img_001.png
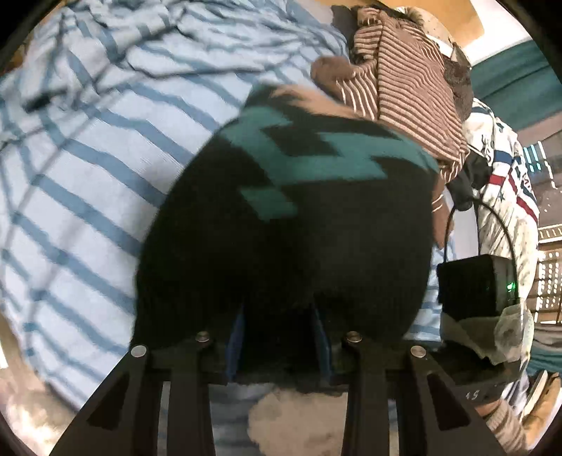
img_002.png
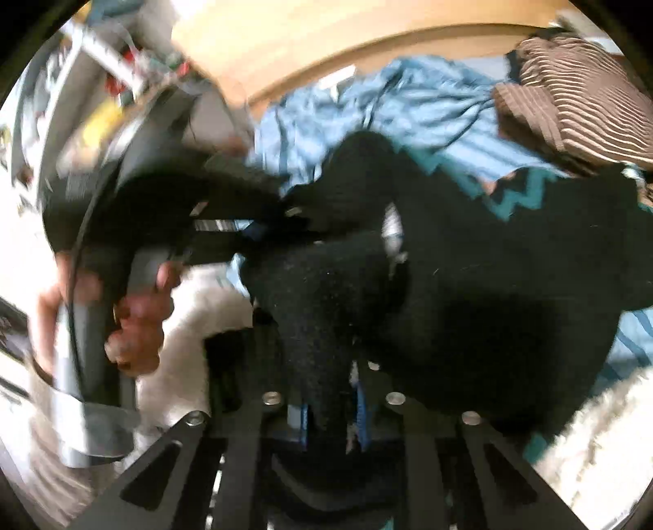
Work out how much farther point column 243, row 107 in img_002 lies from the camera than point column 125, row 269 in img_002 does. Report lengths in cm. 44.1 cm
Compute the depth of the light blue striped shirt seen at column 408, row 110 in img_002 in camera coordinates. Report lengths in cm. 33.7 cm
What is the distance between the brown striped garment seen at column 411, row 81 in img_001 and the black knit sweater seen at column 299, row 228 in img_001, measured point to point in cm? 36.4 cm
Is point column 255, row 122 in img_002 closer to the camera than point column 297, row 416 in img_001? no
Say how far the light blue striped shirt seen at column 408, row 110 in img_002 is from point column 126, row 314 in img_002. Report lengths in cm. 46.2 cm
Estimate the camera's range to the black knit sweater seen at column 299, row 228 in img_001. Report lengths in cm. 11.9 cm
